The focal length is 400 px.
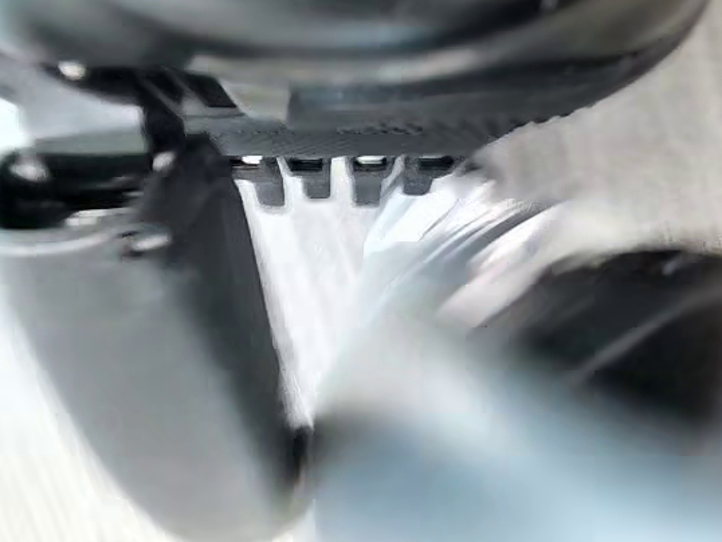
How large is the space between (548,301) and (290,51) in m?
0.064

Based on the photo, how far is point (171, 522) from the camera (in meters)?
0.075

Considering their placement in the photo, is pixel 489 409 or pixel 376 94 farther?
pixel 489 409

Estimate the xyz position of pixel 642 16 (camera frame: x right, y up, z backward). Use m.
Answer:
(0.030, 0.027, -0.045)

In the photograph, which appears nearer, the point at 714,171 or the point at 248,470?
the point at 248,470

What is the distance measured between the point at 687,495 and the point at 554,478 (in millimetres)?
16

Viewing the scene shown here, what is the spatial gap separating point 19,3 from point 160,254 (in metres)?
0.029

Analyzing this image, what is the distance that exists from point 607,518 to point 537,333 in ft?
0.108

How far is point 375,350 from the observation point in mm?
101

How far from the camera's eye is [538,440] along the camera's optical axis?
0.215ft

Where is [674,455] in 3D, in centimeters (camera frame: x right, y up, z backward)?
(4.1, -2.4, -5.5)

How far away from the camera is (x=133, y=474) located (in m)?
0.062

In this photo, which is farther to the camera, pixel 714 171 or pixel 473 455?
pixel 714 171

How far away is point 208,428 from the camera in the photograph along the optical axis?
0.063 metres

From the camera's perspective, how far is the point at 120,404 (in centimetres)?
5.5

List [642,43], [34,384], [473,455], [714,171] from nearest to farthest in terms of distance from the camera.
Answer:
1. [642,43]
2. [473,455]
3. [714,171]
4. [34,384]

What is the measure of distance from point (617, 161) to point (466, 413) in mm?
647

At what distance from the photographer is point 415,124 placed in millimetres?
63

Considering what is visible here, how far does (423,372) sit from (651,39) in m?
0.067

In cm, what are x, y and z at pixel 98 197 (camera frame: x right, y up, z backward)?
(-3.2, 0.9, -4.8)

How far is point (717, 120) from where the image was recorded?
22.34 inches

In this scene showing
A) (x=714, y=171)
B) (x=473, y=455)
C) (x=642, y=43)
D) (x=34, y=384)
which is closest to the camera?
(x=642, y=43)

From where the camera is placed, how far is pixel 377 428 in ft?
0.287
